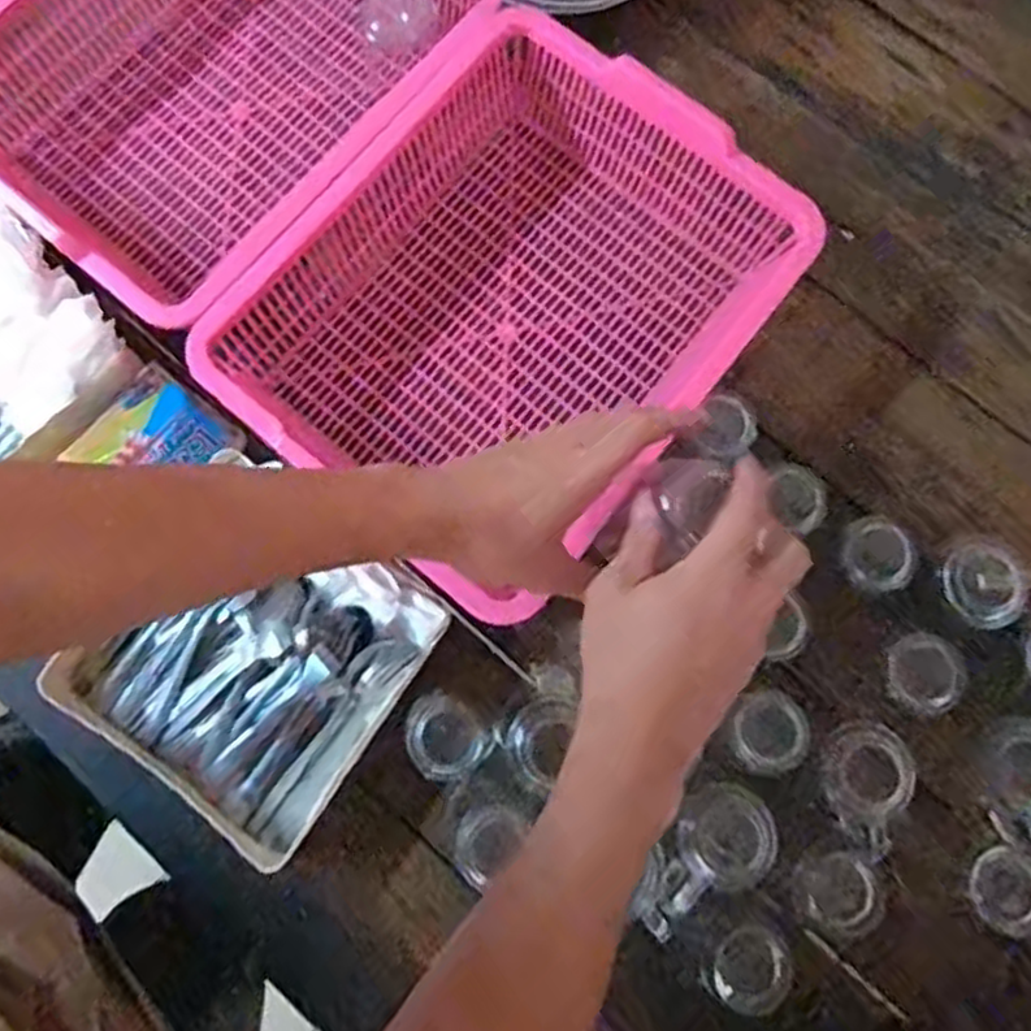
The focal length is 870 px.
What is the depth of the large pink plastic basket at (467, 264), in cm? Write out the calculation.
Edge pixels: (659, 76), (292, 464)
Physical size ≈ 41.2 cm
Size in pixels = √((659 − 292)² + (464 − 76)²) = 534 px
Distance = focal length × physical size ÷ size in pixels = 870 × 41.2 ÷ 534 = 67.1 cm
